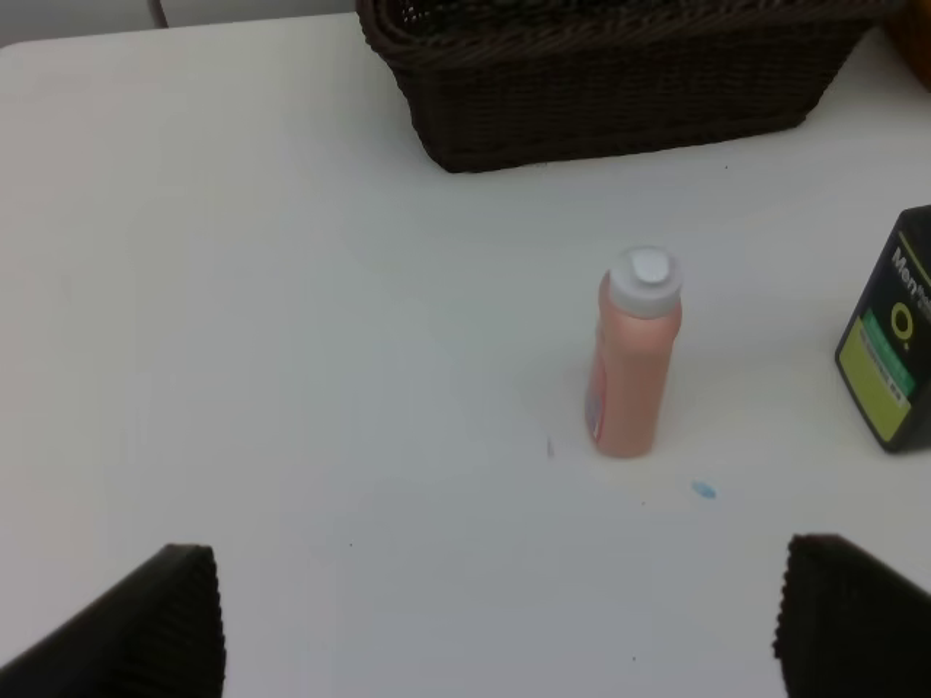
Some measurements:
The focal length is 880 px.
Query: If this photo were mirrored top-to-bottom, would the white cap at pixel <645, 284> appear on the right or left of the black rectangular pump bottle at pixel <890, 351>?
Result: left
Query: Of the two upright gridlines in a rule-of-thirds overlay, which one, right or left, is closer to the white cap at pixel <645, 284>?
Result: right
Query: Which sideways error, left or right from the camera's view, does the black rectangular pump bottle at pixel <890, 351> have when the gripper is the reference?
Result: right
